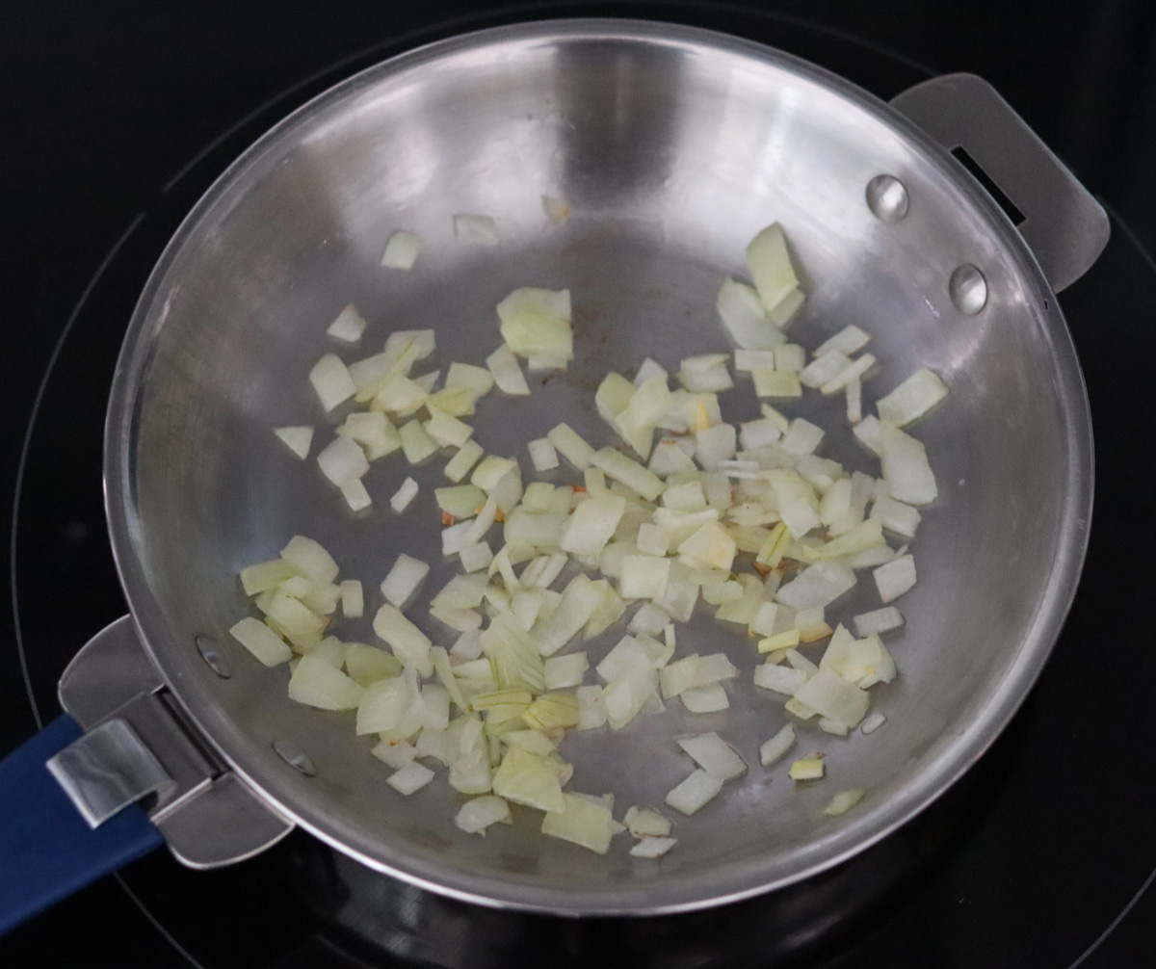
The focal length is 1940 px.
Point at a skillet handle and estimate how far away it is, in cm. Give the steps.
Pixel: (1013, 169)
Edges: (932, 79), (1094, 259)
Span in the image = √((1094 − 932)² + (259 − 79)²) = 242 px
Real span ≈ 6.0 cm
Depth = focal length × real span ÷ span in the image = 1940 × 6.0 ÷ 242 = 48.1 cm
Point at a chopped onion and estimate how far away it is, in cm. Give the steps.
Pixel: (771, 266)
Edges: (767, 226), (775, 305)
Span in the image = √((775 − 767)² + (305 − 226)²) = 79 px
Real span ≈ 2.1 cm
Depth = focal length × real span ÷ span in the image = 1940 × 2.1 ÷ 79 = 51.6 cm
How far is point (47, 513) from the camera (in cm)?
46.9
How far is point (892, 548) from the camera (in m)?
0.48
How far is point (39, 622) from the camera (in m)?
0.46
